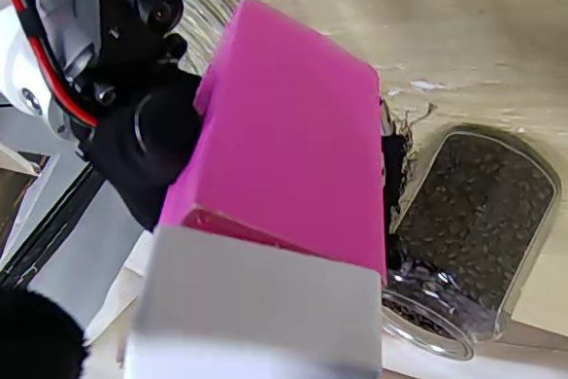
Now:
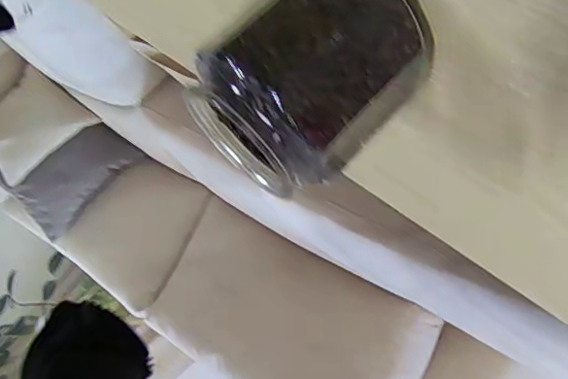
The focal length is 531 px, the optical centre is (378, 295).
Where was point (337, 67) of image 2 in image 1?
[488, 234]
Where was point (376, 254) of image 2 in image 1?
[531, 375]
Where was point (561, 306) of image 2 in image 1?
out of view
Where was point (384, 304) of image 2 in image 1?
out of view
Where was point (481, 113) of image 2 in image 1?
out of view
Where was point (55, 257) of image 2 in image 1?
out of view
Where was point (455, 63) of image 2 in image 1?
out of view
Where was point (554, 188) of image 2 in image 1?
out of view
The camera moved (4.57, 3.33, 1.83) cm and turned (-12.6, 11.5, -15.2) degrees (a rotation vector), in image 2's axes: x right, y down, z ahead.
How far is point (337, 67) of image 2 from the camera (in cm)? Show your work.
Same point in image 1: (488, 234)
Lens distortion: small
Without the rotation = (488, 234) rotated by (12.6, -11.5, 15.2) degrees = (411, 133)
Parallax in x = 411 − 337 = 74 px
Pixels from centre = 411 − 378 = 33 px
Depth = (focal length × move right − pixels from centre × move ahead) / parallax = (531 × 4.57 − 33 × 1.83) / 74 = (2426.67 − 60.39) / 74 = 2366.28 / 74 = 32.0 cm
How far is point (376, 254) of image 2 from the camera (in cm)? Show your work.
Same point in image 1: (531, 375)
Lens distortion: small
Without the rotation = (531, 375) rotated by (12.6, -11.5, 15.2) degrees = (410, 280)
Parallax in x = 410 − 376 = 34 px
Pixels from centre = 410 − 378 = 32 px
Depth = (focal length × move right − pixels from centre × move ahead) / parallax = (531 × 4.57 − 32 × 1.83) / 34 = (2426.67 − 58.56) / 34 = 2368.11 / 34 = 69.7 cm
